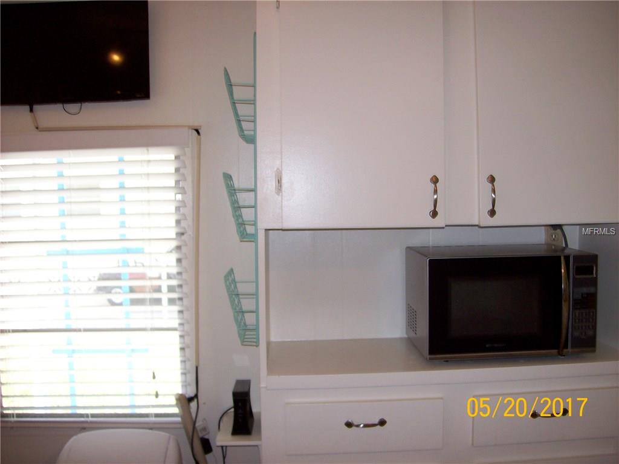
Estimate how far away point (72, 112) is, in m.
1.990
